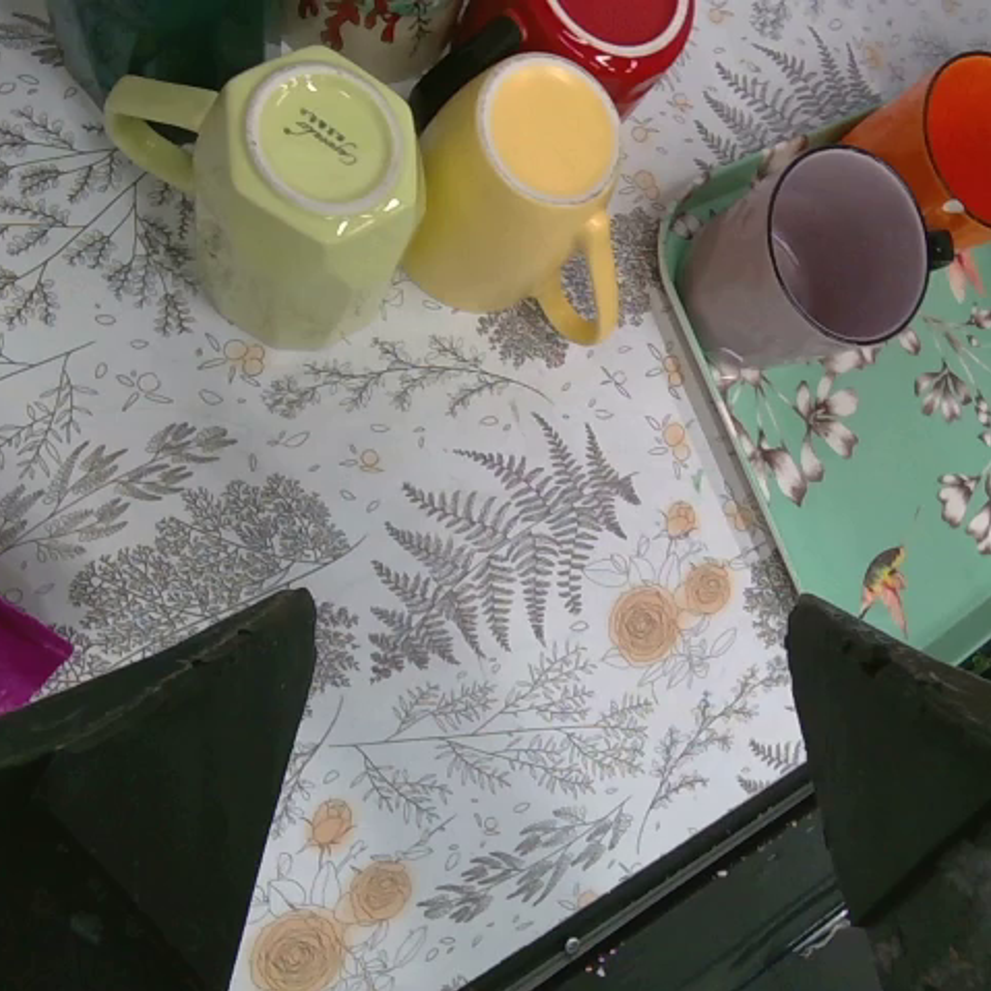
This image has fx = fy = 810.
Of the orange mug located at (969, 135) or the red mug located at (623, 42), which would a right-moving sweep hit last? the orange mug
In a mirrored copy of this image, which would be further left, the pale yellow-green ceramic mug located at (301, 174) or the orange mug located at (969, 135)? the orange mug
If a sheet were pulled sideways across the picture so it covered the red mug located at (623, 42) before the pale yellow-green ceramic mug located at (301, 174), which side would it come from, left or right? right
